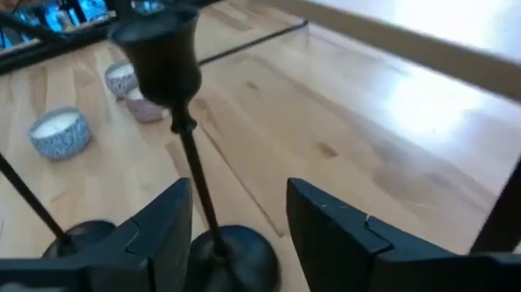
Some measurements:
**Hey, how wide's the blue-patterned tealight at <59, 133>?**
Around 5.7 cm across.

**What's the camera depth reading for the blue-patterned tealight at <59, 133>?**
Around 32.2 cm.

